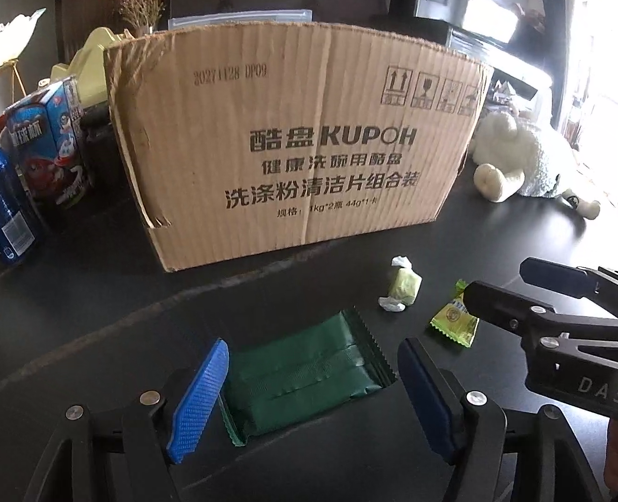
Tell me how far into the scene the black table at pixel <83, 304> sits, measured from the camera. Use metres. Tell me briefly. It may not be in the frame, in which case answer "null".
0.16 m, roughly.
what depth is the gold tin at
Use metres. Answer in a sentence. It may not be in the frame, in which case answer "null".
null
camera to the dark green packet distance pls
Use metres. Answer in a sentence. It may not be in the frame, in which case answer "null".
Its depth is about 0.14 m.
